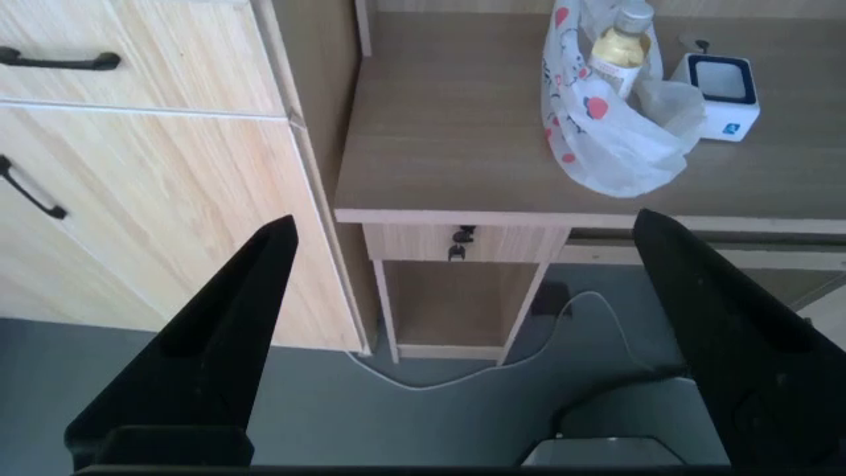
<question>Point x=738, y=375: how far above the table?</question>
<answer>35.1 cm.</answer>
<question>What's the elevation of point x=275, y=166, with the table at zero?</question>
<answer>3.0 cm.</answer>
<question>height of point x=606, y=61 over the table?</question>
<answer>12.3 cm.</answer>
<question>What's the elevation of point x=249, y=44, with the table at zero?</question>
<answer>19.7 cm.</answer>
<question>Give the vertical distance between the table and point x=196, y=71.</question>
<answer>16.5 cm.</answer>
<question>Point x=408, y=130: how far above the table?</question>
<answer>0.0 cm.</answer>
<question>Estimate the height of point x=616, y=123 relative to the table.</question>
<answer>9.8 cm.</answer>
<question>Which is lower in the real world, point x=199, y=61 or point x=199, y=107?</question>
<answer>Point x=199, y=107.</answer>
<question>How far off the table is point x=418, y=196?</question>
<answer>0.0 cm.</answer>
